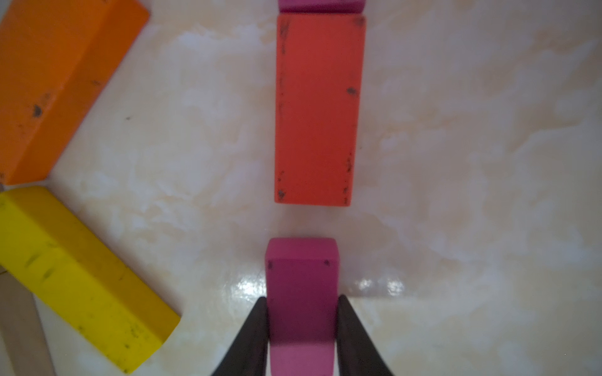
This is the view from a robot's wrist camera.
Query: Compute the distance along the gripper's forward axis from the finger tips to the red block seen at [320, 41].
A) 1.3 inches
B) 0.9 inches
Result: B) 0.9 inches
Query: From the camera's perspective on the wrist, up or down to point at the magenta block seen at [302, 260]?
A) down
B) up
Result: B) up
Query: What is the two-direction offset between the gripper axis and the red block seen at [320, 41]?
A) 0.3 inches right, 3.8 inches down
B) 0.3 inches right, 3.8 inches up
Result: B) 0.3 inches right, 3.8 inches up
